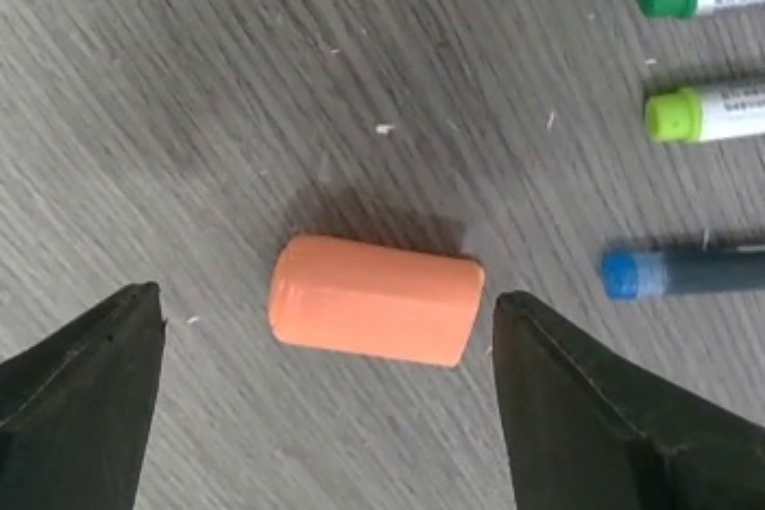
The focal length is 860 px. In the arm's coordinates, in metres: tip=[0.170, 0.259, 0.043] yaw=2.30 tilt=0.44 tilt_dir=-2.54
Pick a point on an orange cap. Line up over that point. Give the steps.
Orange cap: at (345, 297)
Where the gripper would land: (319, 242)
Error right in the picture: about 0.005 m
Error up in the picture: about -0.010 m
Picture right, in the arm's axes = (cos(yaw), sin(yaw)) = (cos(2.30), sin(2.30)) = (-0.666, 0.746)
Picture up, in the arm's axes = (-sin(yaw), cos(yaw)) = (-0.746, -0.666)
Move = error right * picture right + error up * picture up = 0.005 * (-0.666, 0.746) + (-0.010) * (-0.746, -0.666) = (0.004, 0.010) m
Goal = tip + move = (0.170, 0.259) + (0.004, 0.010) = (0.174, 0.269) m
Distance to move = sqrt(0.004^2 + 0.010^2) = 0.011 m
Lined up before the move (within 0.02 m)? 0.011 < 0.02, so yes
